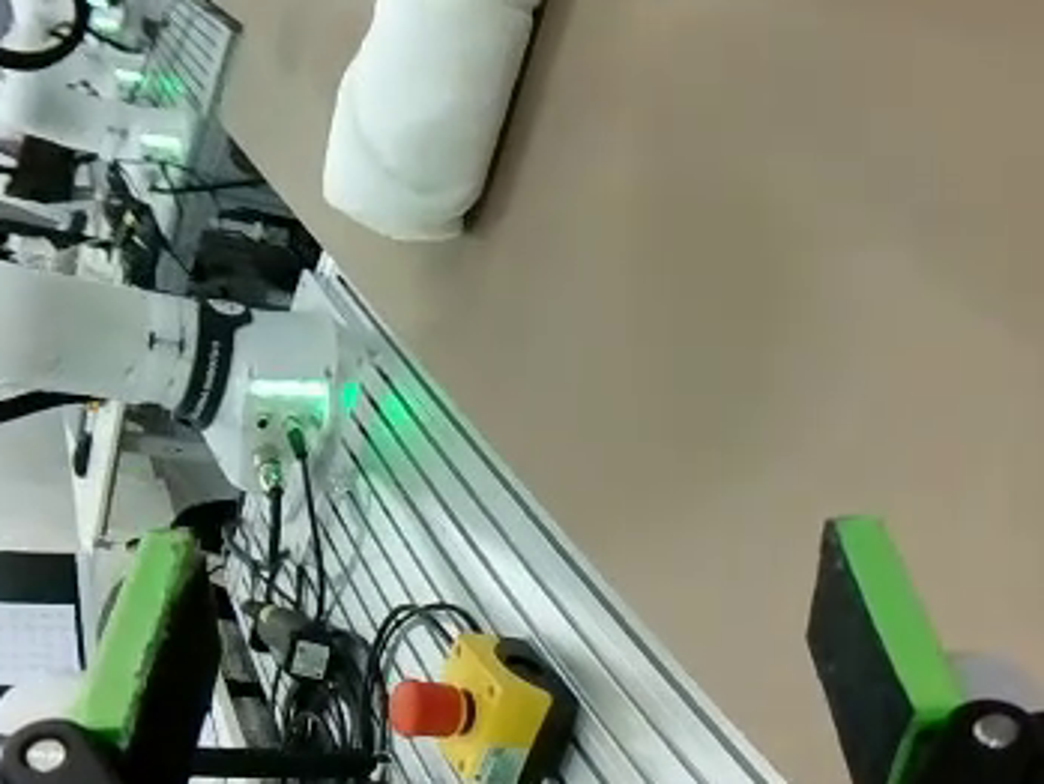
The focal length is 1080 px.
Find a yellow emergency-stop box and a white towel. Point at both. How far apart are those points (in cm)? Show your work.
Yellow emergency-stop box: pixel (474, 686), depth ≈ 64.0 cm
White towel: pixel (450, 25), depth ≈ 51.3 cm
Difference across the image ≈ 37.6 cm
Depth difference = 64.0 − 51.3 = 12.7 cm
Straight-line distance = √(difference across the image² + depth difference²) = √(37.6² + 12.7²) = 39.7 cm
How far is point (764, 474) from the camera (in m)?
0.351
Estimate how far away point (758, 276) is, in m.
0.373
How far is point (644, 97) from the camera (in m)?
0.456
